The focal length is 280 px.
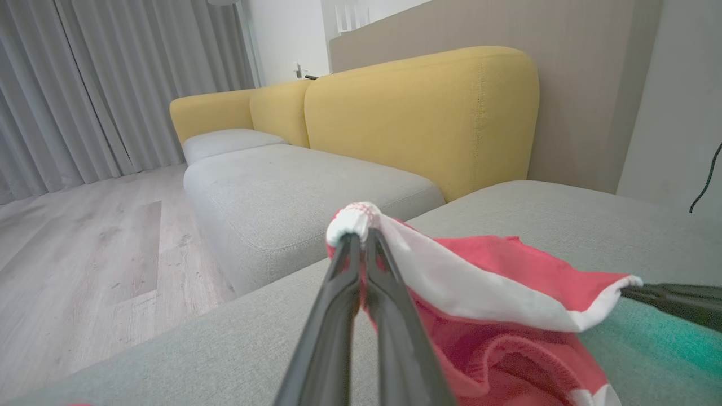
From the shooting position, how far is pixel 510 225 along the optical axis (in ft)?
1.441

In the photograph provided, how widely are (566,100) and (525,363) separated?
887 millimetres

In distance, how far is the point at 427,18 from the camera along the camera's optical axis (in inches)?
42.40

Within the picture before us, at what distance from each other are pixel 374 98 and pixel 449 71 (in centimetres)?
32.7

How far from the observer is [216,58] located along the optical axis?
2949 mm

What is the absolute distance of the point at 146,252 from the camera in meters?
1.257

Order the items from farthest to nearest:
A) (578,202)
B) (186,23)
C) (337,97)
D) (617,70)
(186,23) → (337,97) → (617,70) → (578,202)

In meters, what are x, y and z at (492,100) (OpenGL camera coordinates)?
(0.334, 0.294, -0.697)

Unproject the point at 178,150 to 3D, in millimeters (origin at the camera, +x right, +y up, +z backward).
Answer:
(-2018, 719, -3008)

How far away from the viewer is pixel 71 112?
2.415 meters

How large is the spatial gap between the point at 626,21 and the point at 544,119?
28.8cm

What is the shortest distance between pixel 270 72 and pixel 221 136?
1059 millimetres

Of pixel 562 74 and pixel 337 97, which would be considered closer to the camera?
pixel 562 74

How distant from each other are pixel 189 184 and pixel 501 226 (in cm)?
116.6

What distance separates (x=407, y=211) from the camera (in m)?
0.721

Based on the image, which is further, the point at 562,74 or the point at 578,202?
the point at 562,74

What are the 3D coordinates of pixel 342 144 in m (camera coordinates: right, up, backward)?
(-0.086, 0.331, -1.287)

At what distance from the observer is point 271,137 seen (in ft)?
6.030

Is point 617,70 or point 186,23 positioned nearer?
point 617,70

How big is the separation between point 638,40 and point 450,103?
1.585 ft

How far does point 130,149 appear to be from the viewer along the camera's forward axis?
9.044 ft

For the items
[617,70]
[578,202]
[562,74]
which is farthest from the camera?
[562,74]

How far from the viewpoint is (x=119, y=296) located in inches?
38.62
